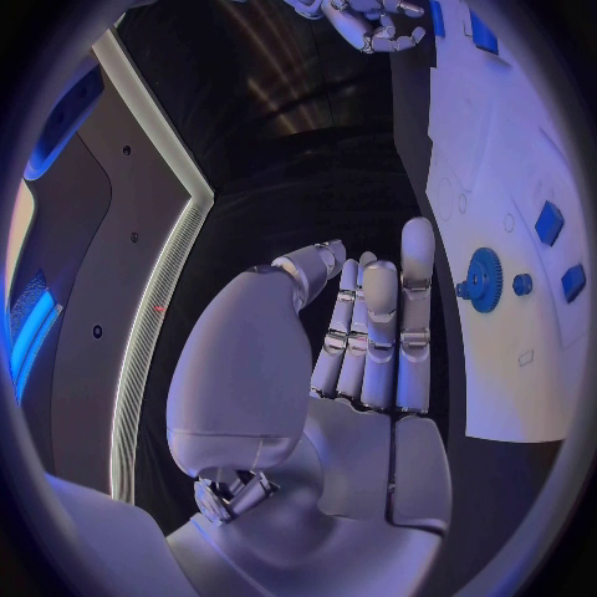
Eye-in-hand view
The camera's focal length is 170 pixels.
- 3D distance between the spot at (x=200, y=259) and the spot at (x=189, y=258): 7.3 in
- the spot at (x=200, y=259) farther than the spot at (x=382, y=200) by: 14.8 in
- the spot at (x=189, y=258) depth from viewpoint: 51.6 in
- distance camera to the spot at (x=152, y=360): 44.3 in
- the spot at (x=388, y=143) depth: 37.6 in
- the spot at (x=159, y=402) depth: 38.6 in
